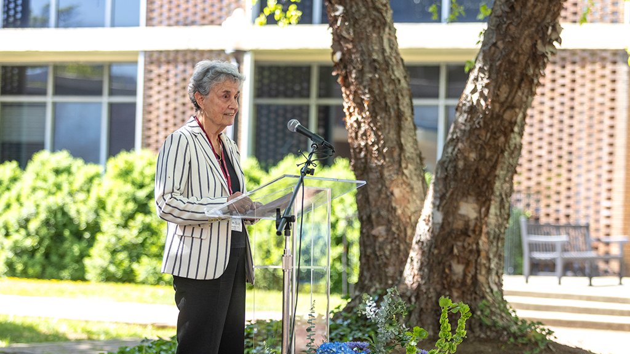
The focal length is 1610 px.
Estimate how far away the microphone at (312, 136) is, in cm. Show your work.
Edges: (289, 119), (332, 149)
Actual size across the view: about 21.5 cm
Size in the image = sqrt((332 - 289)^2 + (149 - 119)^2) = 52 px
Depth = focal length * actual size / size in the image = 1610 * 21.5 / 52 = 665.7 cm
